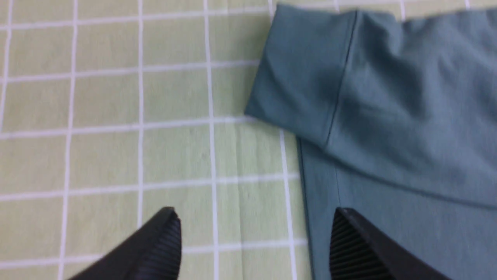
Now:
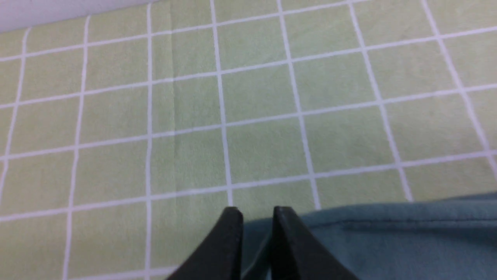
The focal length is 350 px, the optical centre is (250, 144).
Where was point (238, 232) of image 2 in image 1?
on the gripper
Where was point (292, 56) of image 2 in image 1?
out of view
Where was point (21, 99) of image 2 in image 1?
out of view
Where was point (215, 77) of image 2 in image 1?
out of view
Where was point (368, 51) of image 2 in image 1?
out of view
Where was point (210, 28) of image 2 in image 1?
out of view
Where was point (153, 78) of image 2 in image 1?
out of view
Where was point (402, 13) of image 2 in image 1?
out of view
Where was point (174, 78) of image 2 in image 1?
out of view
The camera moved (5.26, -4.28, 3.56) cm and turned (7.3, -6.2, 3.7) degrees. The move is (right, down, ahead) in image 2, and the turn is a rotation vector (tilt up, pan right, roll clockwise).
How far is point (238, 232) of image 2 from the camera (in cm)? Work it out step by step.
Match in image 1: it moves with the camera, so can't triangulate
Depth by eye: about 9.7 cm
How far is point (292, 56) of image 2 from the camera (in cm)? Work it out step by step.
Match in image 1: out of view, so can't triangulate
Depth by eye: about 23.6 cm
